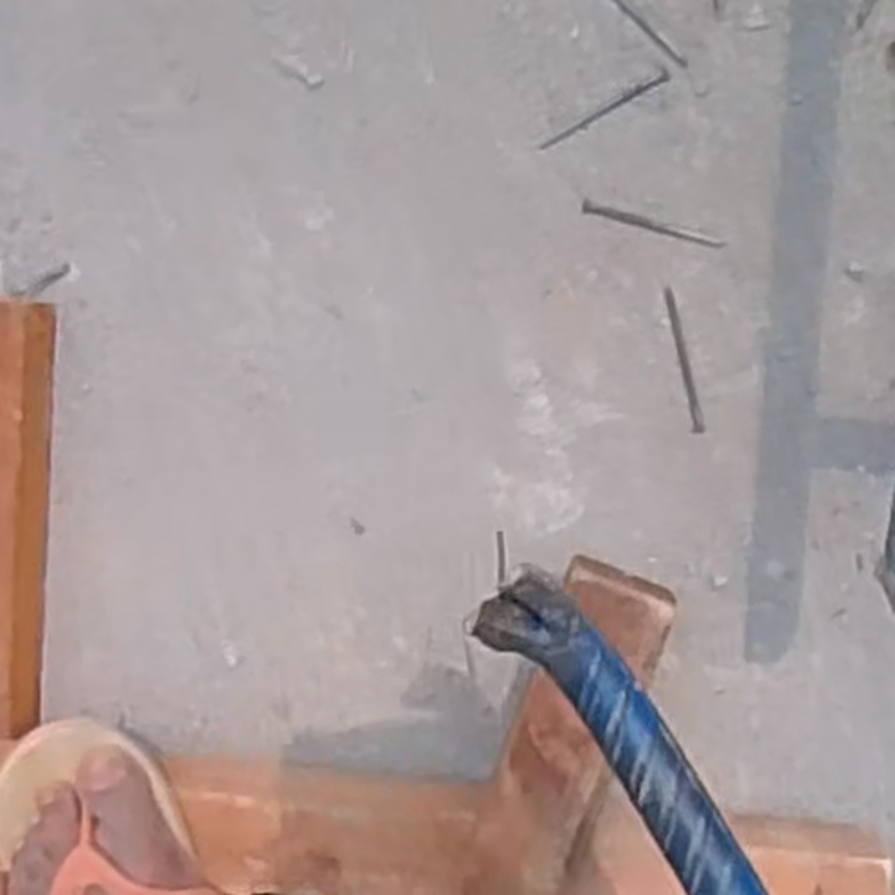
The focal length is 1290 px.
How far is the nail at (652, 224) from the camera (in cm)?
68.3
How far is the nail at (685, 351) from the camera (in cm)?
69.5
